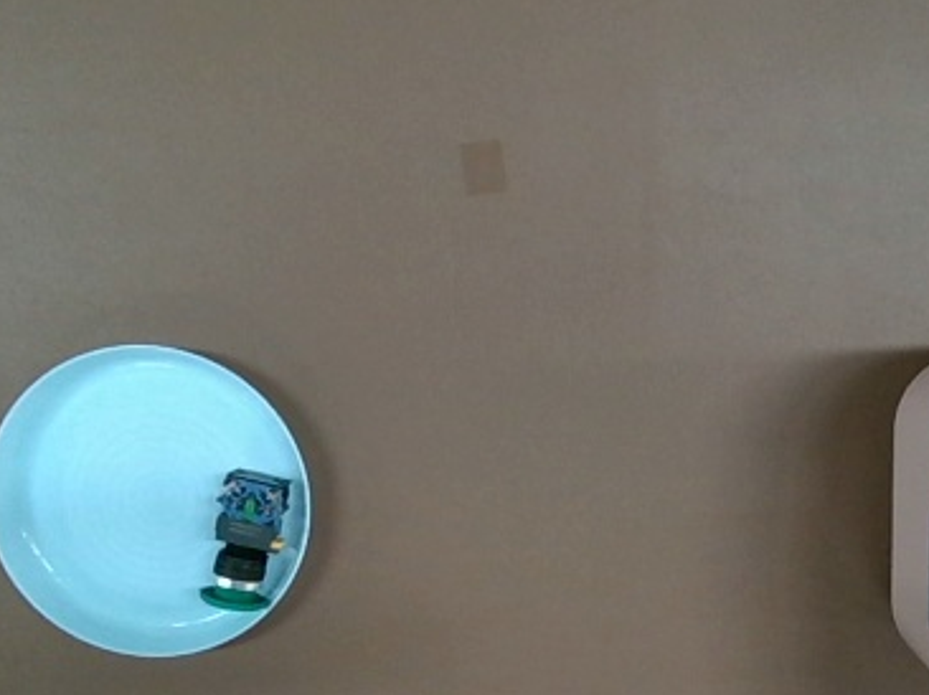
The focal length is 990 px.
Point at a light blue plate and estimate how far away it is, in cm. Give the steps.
Position in the image: (118, 447)
Edges: (147, 346), (147, 655)
Size in the image = 655 − 346 = 309 px
True size ≈ 18.4 cm
Depth = focal length × true size / size in the image = 990 × 18.4 / 309 = 59.0 cm
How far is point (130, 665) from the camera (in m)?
0.599
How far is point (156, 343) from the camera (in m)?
0.570
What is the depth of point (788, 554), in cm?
61.3
